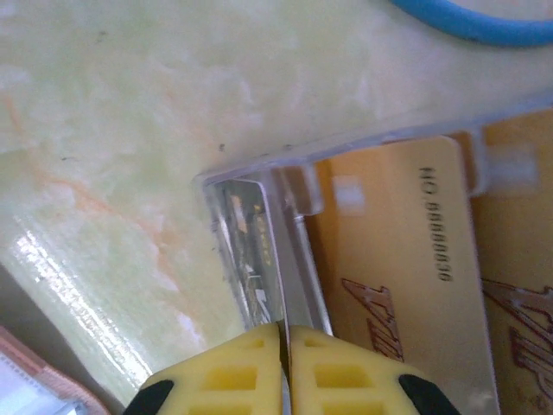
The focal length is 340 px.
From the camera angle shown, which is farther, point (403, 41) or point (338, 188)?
point (403, 41)

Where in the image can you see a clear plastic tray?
(259, 166)

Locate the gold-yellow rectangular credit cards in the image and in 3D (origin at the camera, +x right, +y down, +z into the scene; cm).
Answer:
(406, 259), at (2.9, 1.2, 7.5)

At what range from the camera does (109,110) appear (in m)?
0.115

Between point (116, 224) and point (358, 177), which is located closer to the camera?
point (358, 177)

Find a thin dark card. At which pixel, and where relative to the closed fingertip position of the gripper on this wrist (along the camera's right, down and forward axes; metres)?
[249,255], offset (-0.013, -0.018, 0.038)

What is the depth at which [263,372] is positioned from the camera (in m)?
0.066

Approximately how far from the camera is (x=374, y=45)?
12.6 cm

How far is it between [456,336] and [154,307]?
104 mm

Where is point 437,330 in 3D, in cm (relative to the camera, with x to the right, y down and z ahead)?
(3.6, 2.8, 7.5)

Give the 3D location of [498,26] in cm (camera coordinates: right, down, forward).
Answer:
(8.3, -6.8, 12.5)

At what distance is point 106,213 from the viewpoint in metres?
0.120

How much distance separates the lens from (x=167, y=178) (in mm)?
122

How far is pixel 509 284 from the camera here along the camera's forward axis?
68 millimetres

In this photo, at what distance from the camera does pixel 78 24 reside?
10.9cm

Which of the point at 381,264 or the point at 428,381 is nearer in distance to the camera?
the point at 428,381

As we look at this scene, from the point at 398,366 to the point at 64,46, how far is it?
0.134 meters

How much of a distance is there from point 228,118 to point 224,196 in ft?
0.093

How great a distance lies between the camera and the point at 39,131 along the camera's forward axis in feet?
0.368
